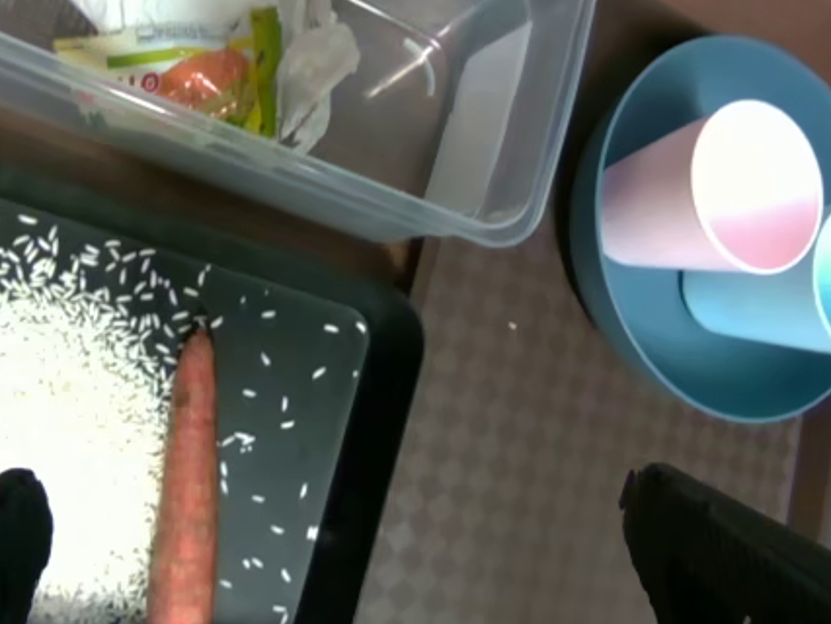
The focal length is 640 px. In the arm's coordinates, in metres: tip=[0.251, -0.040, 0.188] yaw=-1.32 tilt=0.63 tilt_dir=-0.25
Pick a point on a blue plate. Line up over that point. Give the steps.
Blue plate: at (746, 381)
Going straight down, the gripper lands at: (187, 390)
Offset right in the image ≈ 0.298 m
Offset up in the image ≈ -0.001 m
Image right, in the arm's axes = (cos(yaw), sin(yaw)) = (cos(-1.32), sin(-1.32)) = (0.248, -0.969)
Image up, in the arm's axes = (-sin(yaw), cos(yaw)) = (0.969, 0.248)
Move = offset right · image right + offset up · image up = 0.298 · (0.248, -0.969) + (-0.001) · (0.969, 0.248) = (0.073, -0.289) m
Target = tip + move = (0.251, -0.040) + (0.073, -0.289) = (0.324, -0.329) m
Distance to move = √(0.073² + (-0.289)²) = 0.298 m
Lined up before the move (within 0.02 m)? 0.298 ≥ 0.02, so no
